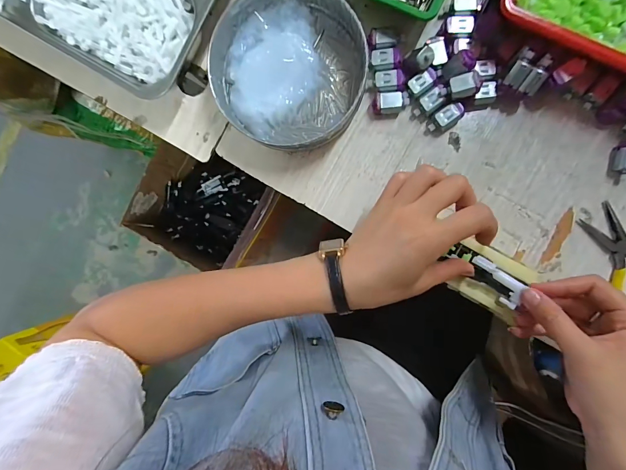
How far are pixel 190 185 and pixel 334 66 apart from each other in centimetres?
56.6

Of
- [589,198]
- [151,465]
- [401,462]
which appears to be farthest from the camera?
[589,198]

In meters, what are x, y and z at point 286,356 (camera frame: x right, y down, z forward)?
(-0.025, 0.117, 0.310)

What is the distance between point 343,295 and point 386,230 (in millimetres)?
60

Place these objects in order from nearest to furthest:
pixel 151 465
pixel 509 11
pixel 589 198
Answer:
pixel 151 465, pixel 509 11, pixel 589 198

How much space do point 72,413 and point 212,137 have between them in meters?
0.254

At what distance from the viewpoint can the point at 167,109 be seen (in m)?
0.346

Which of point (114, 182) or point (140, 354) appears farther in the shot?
point (114, 182)

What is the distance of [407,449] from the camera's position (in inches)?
9.67

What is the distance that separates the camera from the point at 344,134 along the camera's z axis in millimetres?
318

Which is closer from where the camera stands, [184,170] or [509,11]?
[509,11]

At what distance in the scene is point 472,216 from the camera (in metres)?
0.215

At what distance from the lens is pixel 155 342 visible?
267 millimetres

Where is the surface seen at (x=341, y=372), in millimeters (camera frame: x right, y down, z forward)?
(28, 130, 299)

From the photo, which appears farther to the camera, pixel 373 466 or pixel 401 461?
pixel 401 461

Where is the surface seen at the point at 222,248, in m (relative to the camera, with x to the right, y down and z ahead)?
(-0.219, 0.034, 0.802)

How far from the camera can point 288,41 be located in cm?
30.1

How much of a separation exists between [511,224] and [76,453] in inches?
14.43

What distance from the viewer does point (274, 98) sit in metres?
0.316

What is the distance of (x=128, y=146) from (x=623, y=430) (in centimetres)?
119.6

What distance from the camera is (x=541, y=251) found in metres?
0.297

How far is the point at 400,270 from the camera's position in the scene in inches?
9.05

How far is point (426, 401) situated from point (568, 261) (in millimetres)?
209
